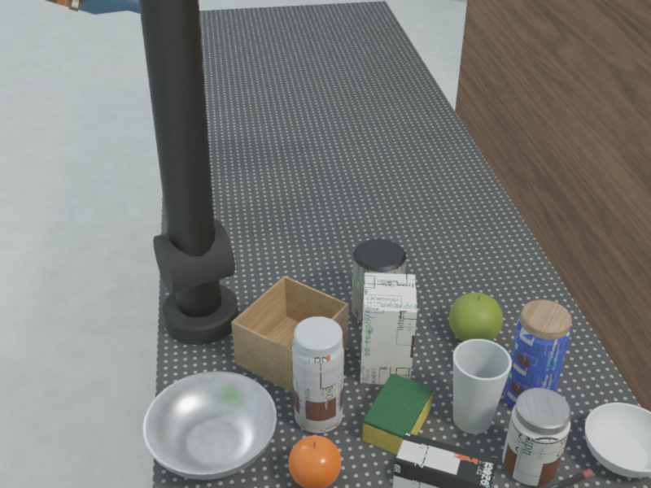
Is the bowl at (210, 424) at less than 51 centimeters from the camera? -> no
What's the z-distance of the sponge at (396, 412) from the camera (centimeters)? -> Estimated at 93.3 centimeters.
What is the distance between the camera and the jar at (318, 374) (centimeters)? -> Roughly 88.9 centimeters.
From this vantage point, how far off is pixel (151, 318) (centimeters)? -> Roughly 211.8 centimeters.
How far does the camera sit from pixel (422, 79) (centimeters)? -> 179.3 centimeters or so.
Camera distance of pixel (163, 357) (centimeters)? -> 106.3 centimeters from the camera.
Say whether pixel (175, 233) sits closer to the lens than pixel (211, 55) does. -> yes
Say how far the jar at (318, 374) is from pixel (268, 398). (in centimeters) -> Straight line: 9.4 centimeters.
